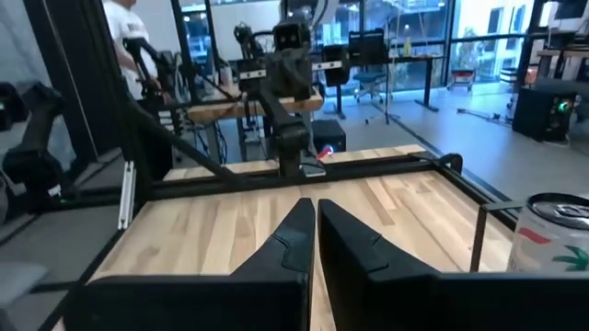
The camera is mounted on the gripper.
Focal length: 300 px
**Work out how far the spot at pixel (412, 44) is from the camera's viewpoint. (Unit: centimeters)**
approximately 402.4 cm

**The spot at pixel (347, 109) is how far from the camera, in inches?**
approximately 179.9 in

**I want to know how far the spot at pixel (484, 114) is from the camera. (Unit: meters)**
approximately 3.595 m

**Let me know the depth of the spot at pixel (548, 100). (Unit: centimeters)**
approximately 269.3 cm

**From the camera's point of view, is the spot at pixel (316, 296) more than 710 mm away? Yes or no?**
no

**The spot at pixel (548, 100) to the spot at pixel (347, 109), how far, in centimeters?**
approximately 241.2 cm

